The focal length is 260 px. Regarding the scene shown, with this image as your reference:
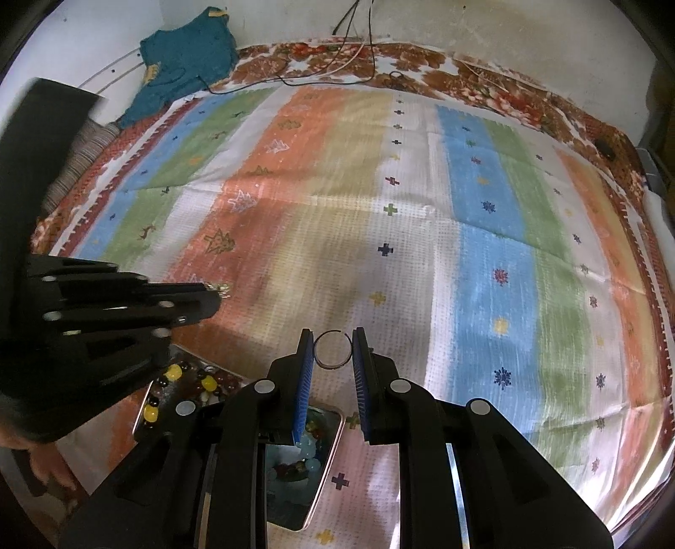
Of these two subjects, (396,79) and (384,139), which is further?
(396,79)

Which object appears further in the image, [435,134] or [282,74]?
[282,74]

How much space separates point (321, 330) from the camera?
238 mm

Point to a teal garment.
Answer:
[185,63]

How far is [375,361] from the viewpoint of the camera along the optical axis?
0.099 m

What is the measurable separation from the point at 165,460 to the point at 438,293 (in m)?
0.254

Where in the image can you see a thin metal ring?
[333,366]

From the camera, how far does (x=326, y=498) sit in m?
0.153

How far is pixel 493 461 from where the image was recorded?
0.043 m

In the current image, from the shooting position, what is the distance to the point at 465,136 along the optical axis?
1.324 ft

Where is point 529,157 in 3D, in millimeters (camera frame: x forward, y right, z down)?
(390, 405, -249)

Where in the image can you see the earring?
[223,288]

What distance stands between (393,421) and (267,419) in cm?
3.8

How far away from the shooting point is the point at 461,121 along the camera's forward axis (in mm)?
434

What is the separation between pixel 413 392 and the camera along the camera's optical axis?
75 mm

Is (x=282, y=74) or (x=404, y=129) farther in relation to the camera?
(x=282, y=74)

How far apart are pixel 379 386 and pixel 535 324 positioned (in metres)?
0.257

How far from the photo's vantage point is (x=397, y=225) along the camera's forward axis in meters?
0.289

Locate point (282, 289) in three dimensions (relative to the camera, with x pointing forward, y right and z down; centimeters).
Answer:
(25.8, -5.5, 1.4)

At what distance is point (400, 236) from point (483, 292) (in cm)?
11.2
